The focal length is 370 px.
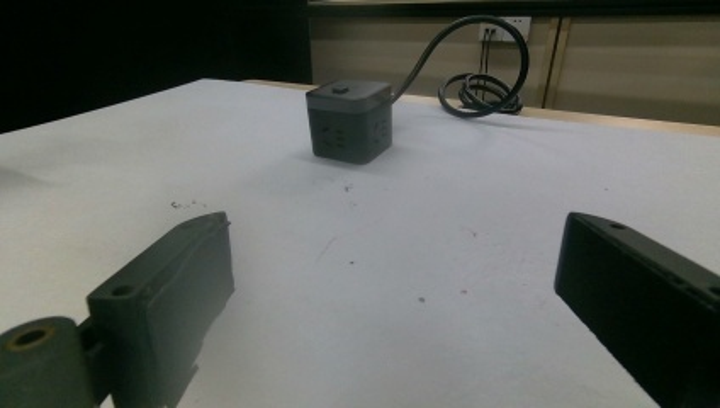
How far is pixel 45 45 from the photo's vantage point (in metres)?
0.701

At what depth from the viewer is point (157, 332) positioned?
62mm

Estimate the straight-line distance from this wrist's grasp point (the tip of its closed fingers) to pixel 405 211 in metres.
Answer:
0.140

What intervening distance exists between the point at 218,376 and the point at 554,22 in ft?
4.814

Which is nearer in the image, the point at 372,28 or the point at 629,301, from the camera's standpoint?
the point at 629,301

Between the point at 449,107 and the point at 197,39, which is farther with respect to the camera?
the point at 197,39

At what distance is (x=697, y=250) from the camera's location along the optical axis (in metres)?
0.197

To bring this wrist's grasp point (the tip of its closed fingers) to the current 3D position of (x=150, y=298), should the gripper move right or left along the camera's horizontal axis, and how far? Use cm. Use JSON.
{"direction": "left", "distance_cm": 4.3}

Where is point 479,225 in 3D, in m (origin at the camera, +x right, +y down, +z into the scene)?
(0.076, 0.014, 0.232)

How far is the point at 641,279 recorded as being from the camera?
0.069 meters

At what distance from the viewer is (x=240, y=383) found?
0.489ft

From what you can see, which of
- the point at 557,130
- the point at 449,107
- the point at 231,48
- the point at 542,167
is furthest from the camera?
the point at 231,48

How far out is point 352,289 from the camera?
19.1 cm

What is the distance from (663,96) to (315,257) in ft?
4.737

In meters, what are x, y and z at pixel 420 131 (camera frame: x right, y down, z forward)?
(0.062, -0.074, 0.379)

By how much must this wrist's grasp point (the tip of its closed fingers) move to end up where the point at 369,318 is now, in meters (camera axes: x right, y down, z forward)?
(-0.004, 0.047, 0.061)

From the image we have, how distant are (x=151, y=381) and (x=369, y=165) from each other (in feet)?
0.875

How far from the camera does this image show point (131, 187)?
0.308 metres

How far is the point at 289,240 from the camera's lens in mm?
231

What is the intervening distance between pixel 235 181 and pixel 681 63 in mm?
1419

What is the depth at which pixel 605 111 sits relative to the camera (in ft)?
4.210

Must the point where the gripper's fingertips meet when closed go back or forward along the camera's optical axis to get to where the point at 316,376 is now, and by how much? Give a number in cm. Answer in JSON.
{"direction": "forward", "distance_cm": 3.7}

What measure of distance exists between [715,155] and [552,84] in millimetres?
1181

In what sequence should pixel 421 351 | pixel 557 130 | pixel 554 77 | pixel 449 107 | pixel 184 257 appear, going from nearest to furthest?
pixel 184 257, pixel 421 351, pixel 557 130, pixel 449 107, pixel 554 77

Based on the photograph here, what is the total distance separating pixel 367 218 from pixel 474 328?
0.345ft

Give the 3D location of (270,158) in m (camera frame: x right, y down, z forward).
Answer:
(-0.082, -0.041, 0.342)

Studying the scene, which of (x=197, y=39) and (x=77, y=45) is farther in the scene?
(x=197, y=39)
